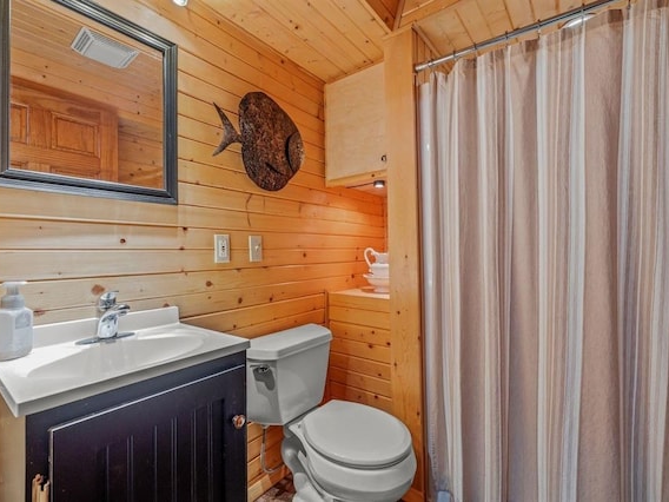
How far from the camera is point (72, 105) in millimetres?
1062

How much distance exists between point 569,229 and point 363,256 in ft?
4.31

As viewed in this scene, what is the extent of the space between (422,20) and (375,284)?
130 centimetres

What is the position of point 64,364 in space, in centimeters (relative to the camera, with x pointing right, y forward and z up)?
(-73, 90, -31)

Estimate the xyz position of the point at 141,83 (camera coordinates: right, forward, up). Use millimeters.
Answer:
(-704, 1231, 614)

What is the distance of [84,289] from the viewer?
1.08 m

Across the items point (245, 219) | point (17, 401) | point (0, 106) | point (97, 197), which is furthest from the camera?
point (245, 219)

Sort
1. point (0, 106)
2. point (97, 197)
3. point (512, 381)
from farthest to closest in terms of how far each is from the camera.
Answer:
point (512, 381) > point (97, 197) > point (0, 106)

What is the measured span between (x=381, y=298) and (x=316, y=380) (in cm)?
51

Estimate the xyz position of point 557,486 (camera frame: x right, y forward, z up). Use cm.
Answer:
(75, 117, -79)

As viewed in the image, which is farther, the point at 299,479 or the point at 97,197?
the point at 299,479

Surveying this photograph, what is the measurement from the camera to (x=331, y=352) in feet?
6.44

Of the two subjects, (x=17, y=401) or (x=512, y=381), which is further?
(x=512, y=381)

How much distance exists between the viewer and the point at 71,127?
1.05m

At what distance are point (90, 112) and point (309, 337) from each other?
3.90 ft

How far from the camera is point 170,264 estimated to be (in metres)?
1.30

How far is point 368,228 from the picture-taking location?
241 cm

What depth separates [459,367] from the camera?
1377 mm

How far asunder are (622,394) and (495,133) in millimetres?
973

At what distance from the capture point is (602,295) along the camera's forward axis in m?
1.11

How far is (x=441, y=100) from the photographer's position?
4.81 ft

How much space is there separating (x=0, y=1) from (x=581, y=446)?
86.2 inches

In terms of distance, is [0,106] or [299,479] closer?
[0,106]
